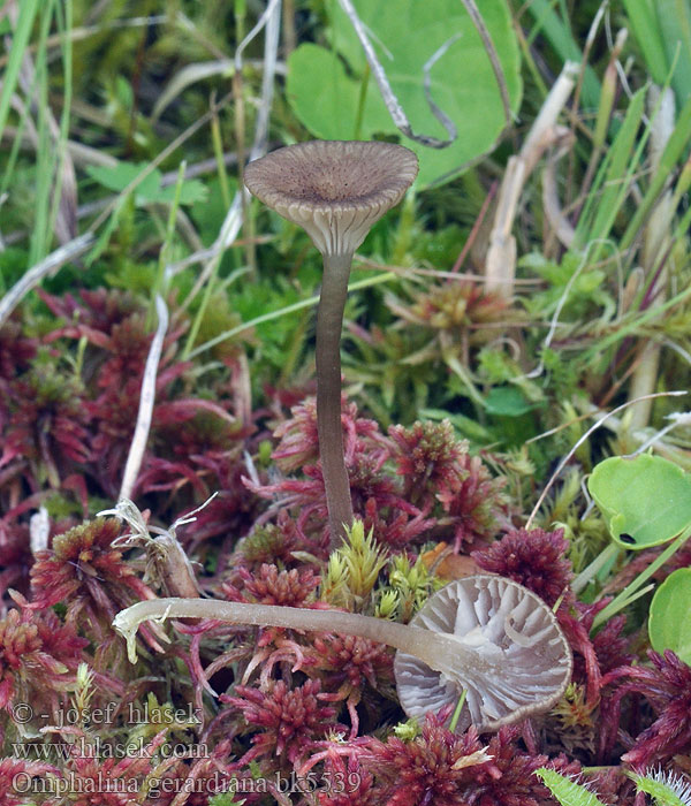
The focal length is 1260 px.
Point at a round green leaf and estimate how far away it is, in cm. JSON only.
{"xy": [331, 96], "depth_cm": 16.6}
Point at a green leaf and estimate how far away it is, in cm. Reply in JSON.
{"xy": [146, 184], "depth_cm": 16.7}
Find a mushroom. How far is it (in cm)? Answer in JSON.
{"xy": [431, 647], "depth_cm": 12.0}
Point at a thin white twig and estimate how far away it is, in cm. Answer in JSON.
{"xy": [146, 400], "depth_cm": 14.5}
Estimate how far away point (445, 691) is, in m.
0.12
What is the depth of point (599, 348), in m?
0.15
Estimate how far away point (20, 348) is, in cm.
15.5
